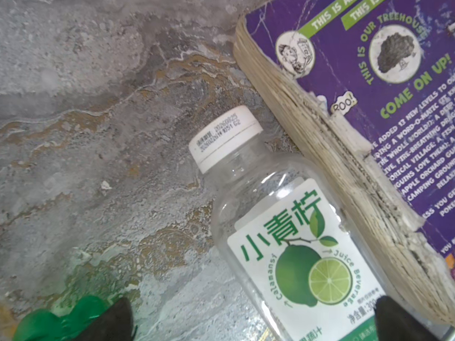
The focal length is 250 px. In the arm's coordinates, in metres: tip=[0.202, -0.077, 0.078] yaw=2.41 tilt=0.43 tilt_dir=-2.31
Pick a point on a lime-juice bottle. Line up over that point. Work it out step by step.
Lime-juice bottle: at (298, 256)
Spot straight below the gripper: (257, 277)
Error right in the picture ~ 0.020 m
Error up in the picture ~ 0.010 m
Picture right, in the arm's axes = (cos(yaw), sin(yaw)) = (cos(2.41), sin(2.41)) = (-0.744, 0.668)
Picture up, in the arm's axes = (-sin(yaw), cos(yaw)) = (-0.668, -0.744)
Move = error right * picture right + error up * picture up = 0.020 * (-0.744, 0.668) + 0.010 * (-0.668, -0.744) = (-0.022, 0.006) m
New position = tip + move = (0.202, -0.077) + (-0.022, 0.006) = (0.180, -0.071) m
Distance to move = sqrt((-0.022)**2 + 0.006**2) = 0.023 m
Lined up before the move (within 0.02 m)? 0.023 >= 0.02, so no
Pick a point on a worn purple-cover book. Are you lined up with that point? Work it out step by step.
Worn purple-cover book: at (383, 33)
Spot straight below the gripper: (257, 277)
Error right in the picture ~ 0.069 m
Error up in the picture ~ 0.121 m
Picture right, in the arm's axes = (cos(yaw), sin(yaw)) = (cos(2.41), sin(2.41)) = (-0.744, 0.668)
Picture up, in the arm's axes = (-sin(yaw), cos(yaw)) = (-0.668, -0.744)
Move = error right * picture right + error up * picture up = 0.069 * (-0.744, 0.668) + 0.121 * (-0.668, -0.744) = (-0.132, -0.044) m
New position = tip + move = (0.202, -0.077) + (-0.132, -0.044) = (0.070, -0.121) m
Distance to move = sqrt((-0.132)**2 + (-0.044)**2) = 0.139 m
Lined up (within 0.02 m)? 0.139 >= 0.02, so no
